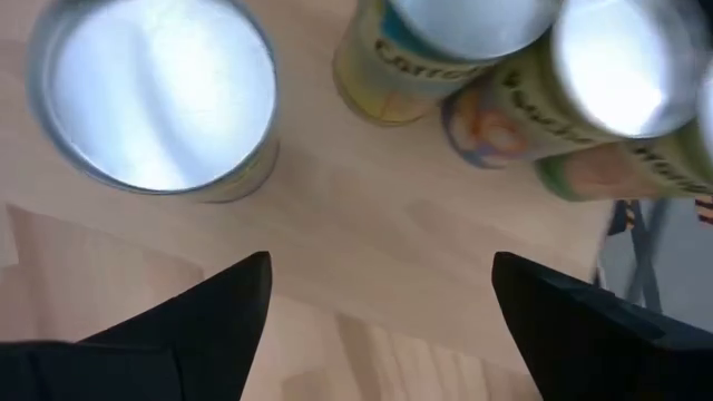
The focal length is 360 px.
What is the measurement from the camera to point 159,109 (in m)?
0.114

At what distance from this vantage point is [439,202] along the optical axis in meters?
0.236

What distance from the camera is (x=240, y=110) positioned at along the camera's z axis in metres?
0.119

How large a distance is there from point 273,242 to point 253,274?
130mm

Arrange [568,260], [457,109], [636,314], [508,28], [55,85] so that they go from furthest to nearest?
1. [568,260]
2. [457,109]
3. [508,28]
4. [55,85]
5. [636,314]

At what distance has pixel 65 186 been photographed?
0.637ft

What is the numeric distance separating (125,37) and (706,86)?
23.4 cm

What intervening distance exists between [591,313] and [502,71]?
13.1 centimetres

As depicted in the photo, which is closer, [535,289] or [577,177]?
[535,289]

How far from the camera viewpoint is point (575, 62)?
0.142 meters

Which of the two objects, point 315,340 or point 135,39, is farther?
point 315,340

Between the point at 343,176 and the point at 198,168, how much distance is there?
11.8cm

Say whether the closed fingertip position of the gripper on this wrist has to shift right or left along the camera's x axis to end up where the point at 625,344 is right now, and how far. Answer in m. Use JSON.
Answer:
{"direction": "right", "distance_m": 0.037}

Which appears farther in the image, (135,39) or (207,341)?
(135,39)

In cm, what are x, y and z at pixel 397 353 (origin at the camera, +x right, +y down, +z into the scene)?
(4.5, 15.4, 36.8)

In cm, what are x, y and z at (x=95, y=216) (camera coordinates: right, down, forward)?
(-14.2, 0.8, 19.6)

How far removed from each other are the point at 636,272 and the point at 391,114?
1764 mm

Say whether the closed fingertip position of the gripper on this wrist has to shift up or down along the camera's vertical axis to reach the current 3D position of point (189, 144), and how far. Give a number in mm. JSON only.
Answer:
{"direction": "up", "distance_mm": 37}

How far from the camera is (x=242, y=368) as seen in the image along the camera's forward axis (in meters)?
0.084

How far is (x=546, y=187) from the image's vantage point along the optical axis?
25.1 centimetres

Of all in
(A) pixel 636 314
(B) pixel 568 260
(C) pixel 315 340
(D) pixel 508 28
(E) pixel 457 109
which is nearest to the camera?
(A) pixel 636 314

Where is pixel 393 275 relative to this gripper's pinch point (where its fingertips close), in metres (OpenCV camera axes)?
(0.015, 0.028, 0.120)

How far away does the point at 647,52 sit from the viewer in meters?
0.153

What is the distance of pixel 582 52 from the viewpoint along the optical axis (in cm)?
14.4

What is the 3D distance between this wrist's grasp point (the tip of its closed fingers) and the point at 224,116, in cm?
7.1

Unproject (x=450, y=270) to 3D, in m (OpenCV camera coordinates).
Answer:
(0.064, 0.044, 0.237)

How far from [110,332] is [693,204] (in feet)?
7.042
